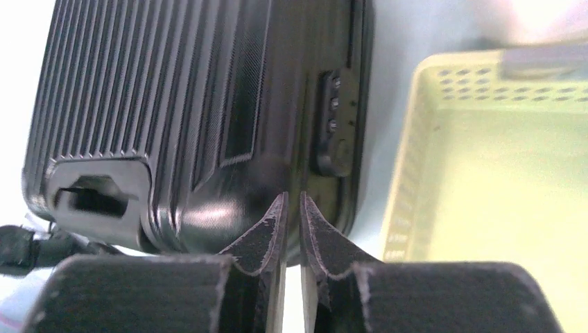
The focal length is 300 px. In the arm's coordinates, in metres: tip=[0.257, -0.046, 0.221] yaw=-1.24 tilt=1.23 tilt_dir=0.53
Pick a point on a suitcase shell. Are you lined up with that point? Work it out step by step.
Suitcase shell: at (180, 116)
Where the gripper would land if lowered vertically: (299, 202)
Offset right in the image ~ -0.090 m
Offset up in the image ~ 0.067 m
Image right, in the arm's axes = (cos(yaw), sin(yaw)) = (cos(-1.24), sin(-1.24)) = (0.325, -0.946)
Image up, in the arm's axes = (-sin(yaw), cos(yaw)) = (0.946, 0.325)
Move = offset right * image right + offset up * image up = -0.090 * (0.325, -0.946) + 0.067 * (0.946, 0.325) = (0.034, 0.107) m
Goal = tip + move = (0.257, -0.046) + (0.034, 0.107) = (0.291, 0.061) m
Length of the move = sqrt(0.034**2 + 0.107**2) = 0.112 m
Lined up (within 0.02 m)? 0.112 >= 0.02, so no
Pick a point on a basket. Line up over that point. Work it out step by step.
Basket: at (489, 198)
Where the gripper would land if lowered vertically: (299, 202)
Offset right in the image ~ 0.096 m
Offset up in the image ~ 0.025 m
Image right, in the arm's axes = (cos(yaw), sin(yaw)) = (cos(-1.24), sin(-1.24)) = (0.325, -0.946)
Image up, in the arm's axes = (-sin(yaw), cos(yaw)) = (0.946, 0.325)
Move = offset right * image right + offset up * image up = 0.096 * (0.325, -0.946) + 0.025 * (0.946, 0.325) = (0.055, -0.083) m
Goal = tip + move = (0.257, -0.046) + (0.055, -0.083) = (0.312, -0.129) m
Length of the move = sqrt(0.055**2 + (-0.083)**2) = 0.100 m
Lined up to begin with (within 0.02 m)? 0.100 >= 0.02, so no
